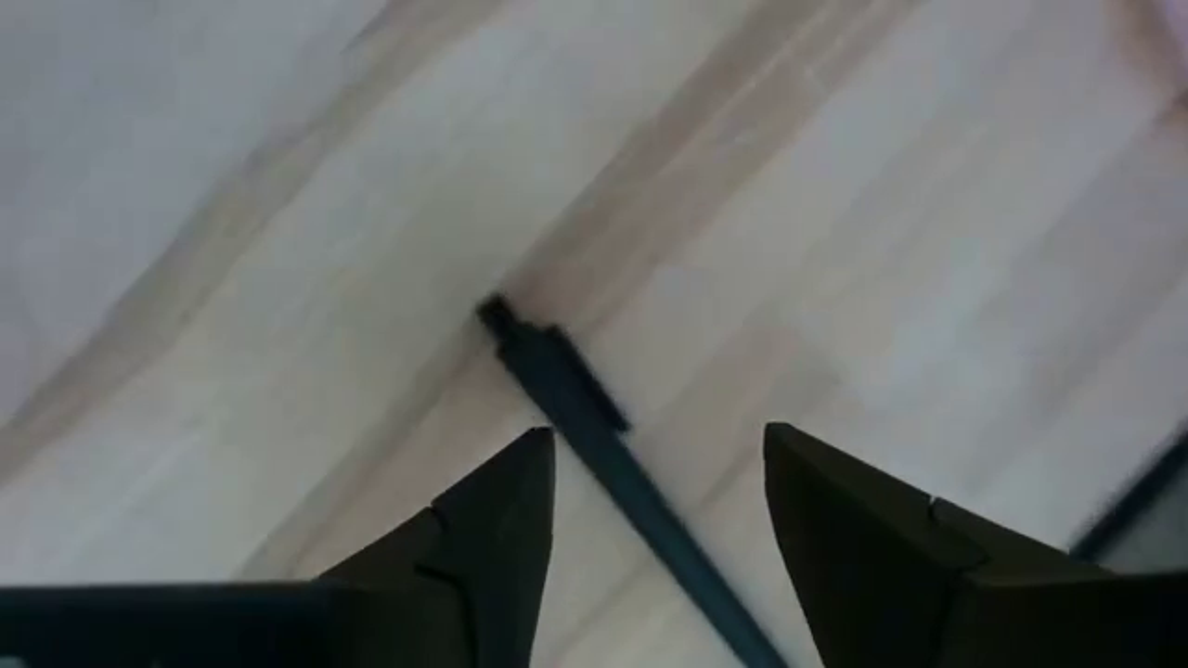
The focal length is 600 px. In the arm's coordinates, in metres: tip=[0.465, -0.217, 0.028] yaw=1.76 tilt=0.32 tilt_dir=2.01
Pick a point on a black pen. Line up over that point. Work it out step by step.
Black pen: at (580, 412)
Going straight down, the gripper lands at: (613, 401)
Error right in the image ≈ -0.008 m
Error up in the image ≈ -0.001 m
Image right, in the arm's axes = (cos(yaw), sin(yaw)) = (cos(1.76), sin(1.76)) = (-0.188, 0.982)
Image up, in the arm's axes = (-sin(yaw), cos(yaw)) = (-0.982, -0.188)
Move = error right × image right + error up × image up = -0.008 × (-0.188, 0.982) + (-0.001) × (-0.982, -0.188) = (0.002, -0.008) m
Goal = tip + move = (0.465, -0.217) + (0.002, -0.008) = (0.467, -0.225) m
Length of the move = √(0.002² + (-0.008)²) = 0.008 m
Lined up before the move (within 0.02 m)? 0.008 < 0.02, so yes
